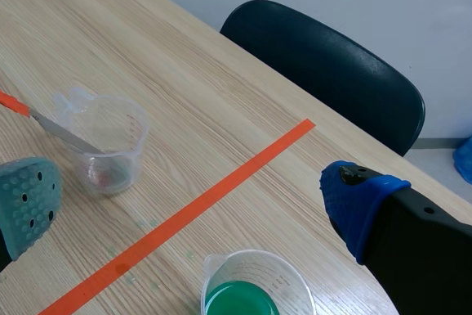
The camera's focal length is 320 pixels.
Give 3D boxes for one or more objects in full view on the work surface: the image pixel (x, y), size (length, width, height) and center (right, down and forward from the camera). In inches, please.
clear plastic measuring cup: [118, 127]; [7.9, 3.4, 3.4]; [-6.7, -1.8, 15.3] in

